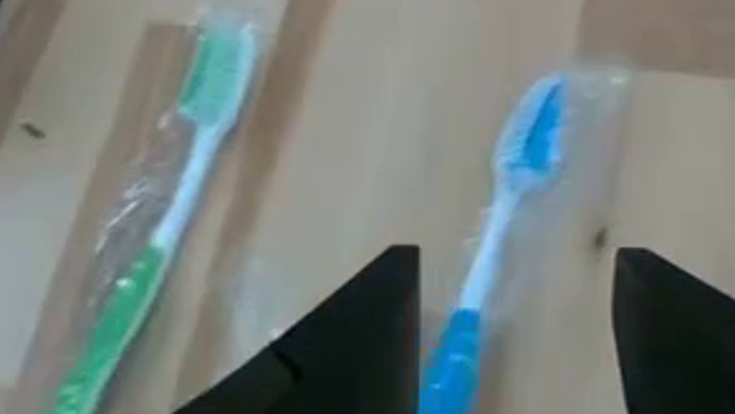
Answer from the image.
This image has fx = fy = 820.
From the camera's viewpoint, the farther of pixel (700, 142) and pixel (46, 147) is pixel (46, 147).
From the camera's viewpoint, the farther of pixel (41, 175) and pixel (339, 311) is pixel (41, 175).
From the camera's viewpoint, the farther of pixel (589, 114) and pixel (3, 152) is pixel (3, 152).
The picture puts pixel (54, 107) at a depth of 25.1 cm.
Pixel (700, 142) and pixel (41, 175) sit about 18.4 cm from each other.
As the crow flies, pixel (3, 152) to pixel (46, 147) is 1.4 cm.
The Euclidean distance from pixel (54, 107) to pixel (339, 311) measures 19.3 cm.
